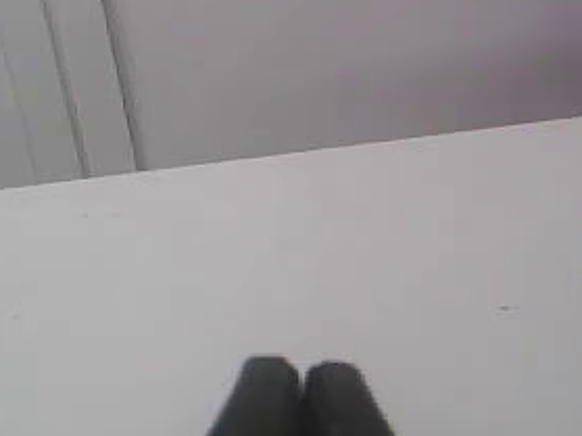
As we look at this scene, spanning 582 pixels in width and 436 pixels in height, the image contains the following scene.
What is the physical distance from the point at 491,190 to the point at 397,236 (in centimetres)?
8.0

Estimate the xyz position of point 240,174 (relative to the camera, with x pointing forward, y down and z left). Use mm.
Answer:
(774, -33, 38)

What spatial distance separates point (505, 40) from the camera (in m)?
0.99

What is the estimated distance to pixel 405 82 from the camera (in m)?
1.02

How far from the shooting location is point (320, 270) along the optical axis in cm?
61.7

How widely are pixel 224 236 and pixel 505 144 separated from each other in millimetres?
218

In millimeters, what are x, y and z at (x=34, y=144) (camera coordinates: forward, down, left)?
(1068, -76, 266)

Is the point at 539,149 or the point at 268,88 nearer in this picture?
the point at 539,149

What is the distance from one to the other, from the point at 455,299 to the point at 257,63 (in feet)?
1.72

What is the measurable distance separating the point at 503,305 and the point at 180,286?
0.20 metres

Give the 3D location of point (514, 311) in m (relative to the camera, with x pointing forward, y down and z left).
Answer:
(0.535, 0.048, -0.115)

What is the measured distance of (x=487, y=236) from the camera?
2.022ft

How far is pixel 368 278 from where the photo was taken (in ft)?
1.95

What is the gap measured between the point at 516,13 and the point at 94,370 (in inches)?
23.75

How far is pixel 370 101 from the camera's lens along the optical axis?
1.03 meters

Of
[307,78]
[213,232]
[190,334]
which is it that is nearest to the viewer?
[190,334]

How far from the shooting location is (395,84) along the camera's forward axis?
102.2 centimetres

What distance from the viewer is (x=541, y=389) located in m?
0.47

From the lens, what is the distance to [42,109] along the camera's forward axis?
1.05m

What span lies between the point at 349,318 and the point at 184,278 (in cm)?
12.5

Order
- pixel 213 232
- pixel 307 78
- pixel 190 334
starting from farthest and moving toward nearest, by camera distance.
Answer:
pixel 307 78 > pixel 213 232 > pixel 190 334

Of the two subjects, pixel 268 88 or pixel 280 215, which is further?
pixel 268 88

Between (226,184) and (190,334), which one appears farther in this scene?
(226,184)
